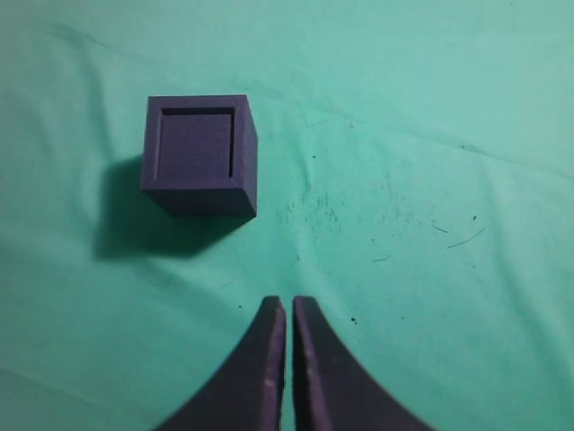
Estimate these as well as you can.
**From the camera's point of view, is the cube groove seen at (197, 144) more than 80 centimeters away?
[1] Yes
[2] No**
2

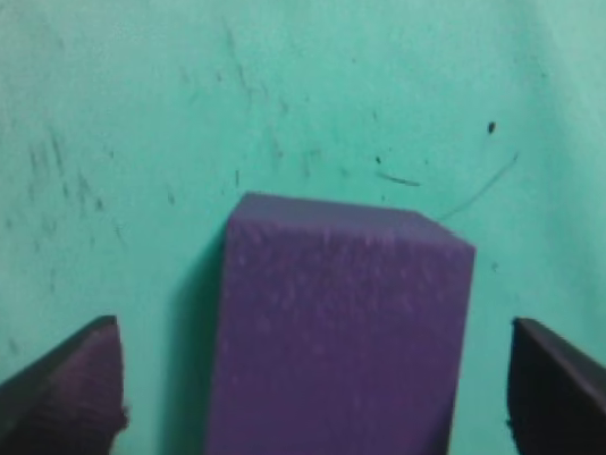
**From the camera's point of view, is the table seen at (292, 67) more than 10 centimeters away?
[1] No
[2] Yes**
2

